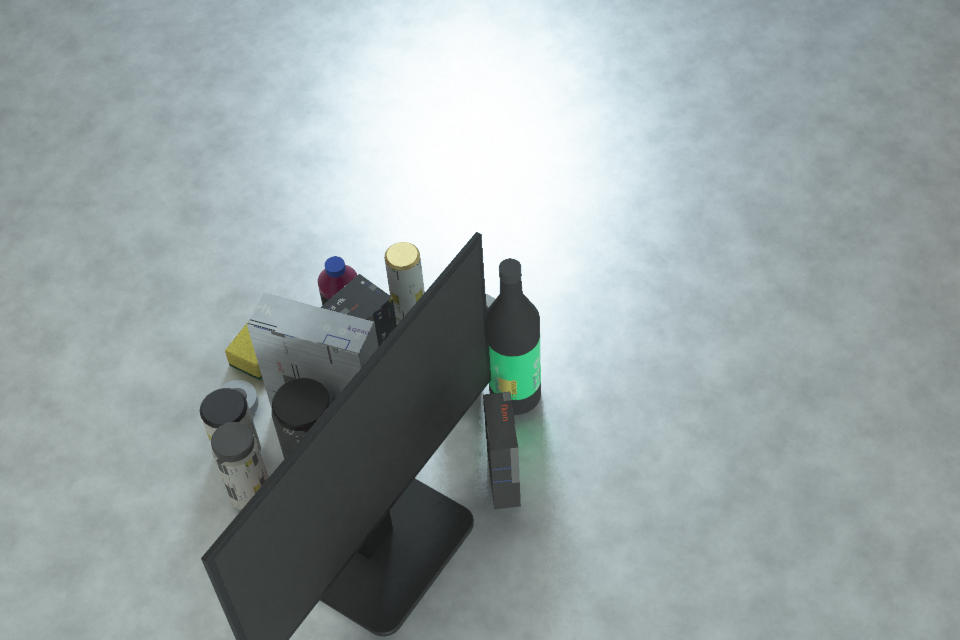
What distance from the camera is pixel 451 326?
185.6 centimetres

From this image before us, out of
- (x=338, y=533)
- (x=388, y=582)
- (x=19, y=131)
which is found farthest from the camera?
(x=19, y=131)

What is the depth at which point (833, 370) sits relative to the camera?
7.087ft

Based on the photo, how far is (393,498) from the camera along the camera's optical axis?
194.8cm

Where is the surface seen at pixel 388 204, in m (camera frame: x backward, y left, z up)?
(-2.384, 0.148, 0.187)

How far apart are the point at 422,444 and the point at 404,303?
319mm

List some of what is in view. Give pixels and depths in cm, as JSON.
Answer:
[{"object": "bottle", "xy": [514, 341], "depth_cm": 198.7}, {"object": "jar", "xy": [238, 462], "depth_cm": 195.7}]

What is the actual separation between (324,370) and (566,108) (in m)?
0.740

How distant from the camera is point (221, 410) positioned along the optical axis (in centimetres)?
201.9

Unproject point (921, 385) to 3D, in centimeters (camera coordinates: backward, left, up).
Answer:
(-213.8, -64.2, -9.5)

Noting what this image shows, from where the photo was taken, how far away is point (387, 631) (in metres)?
1.938

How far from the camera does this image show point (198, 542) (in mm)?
2038

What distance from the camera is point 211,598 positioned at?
1987mm

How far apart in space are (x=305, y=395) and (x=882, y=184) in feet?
3.301

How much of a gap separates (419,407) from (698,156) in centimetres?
78.7

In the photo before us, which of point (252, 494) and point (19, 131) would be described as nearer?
point (252, 494)

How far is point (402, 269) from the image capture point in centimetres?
213.8
